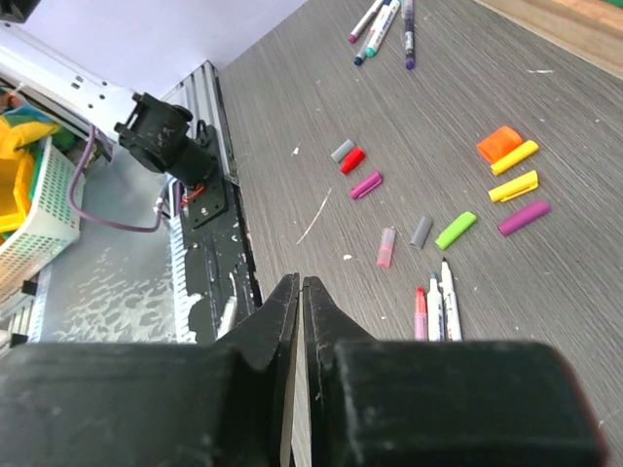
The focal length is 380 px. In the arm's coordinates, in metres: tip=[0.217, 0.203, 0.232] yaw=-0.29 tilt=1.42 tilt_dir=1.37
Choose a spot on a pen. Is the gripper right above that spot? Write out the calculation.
Pen: pixel (453, 323)
Spot straight below the gripper: (432, 375)
Gap right in the image ≈ 0.026 m
Gap up in the image ≈ 0.038 m
Image right, in the arm's axes = (cos(yaw), sin(yaw)) = (cos(-0.29), sin(-0.29)) = (0.958, -0.286)
Image up, in the arm's axes = (-sin(yaw), cos(yaw)) = (0.286, 0.958)
Move = gap right × image right + gap up × image up = 0.026 × (0.958, -0.286) + 0.038 × (0.286, 0.958) = (0.036, 0.029) m
Target = tip + move = (0.217, 0.203) + (0.036, 0.029) = (0.253, 0.232) m
Distance to move = √(0.036² + 0.029²) = 0.046 m
Lined up (within 0.02 m)? 0.046 ≥ 0.02, so no
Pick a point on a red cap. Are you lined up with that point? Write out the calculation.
Red cap: pixel (355, 156)
Spot straight below the gripper: (432, 375)
Gap right in the image ≈ -0.046 m
Gap up in the image ≈ 0.247 m
Image right, in the arm's axes = (cos(yaw), sin(yaw)) = (cos(-0.29), sin(-0.29)) = (0.958, -0.286)
Image up, in the arm's axes = (-sin(yaw), cos(yaw)) = (0.286, 0.958)
Move = gap right × image right + gap up × image up = -0.046 × (0.958, -0.286) + 0.247 × (0.286, 0.958) = (0.027, 0.250) m
Target = tip + move = (0.217, 0.203) + (0.027, 0.250) = (0.244, 0.453) m
Distance to move = √(0.027² + 0.250²) = 0.251 m
Lined up (within 0.02 m)? 0.251 ≥ 0.02, so no
